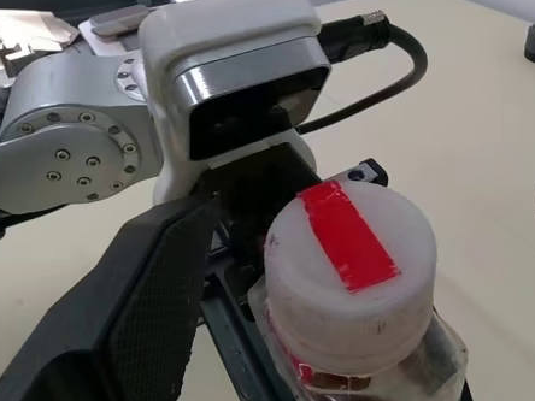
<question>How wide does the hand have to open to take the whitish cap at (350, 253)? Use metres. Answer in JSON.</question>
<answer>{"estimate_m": 0.039}</answer>
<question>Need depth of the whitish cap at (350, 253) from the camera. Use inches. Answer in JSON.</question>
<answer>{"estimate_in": 4.3}</answer>
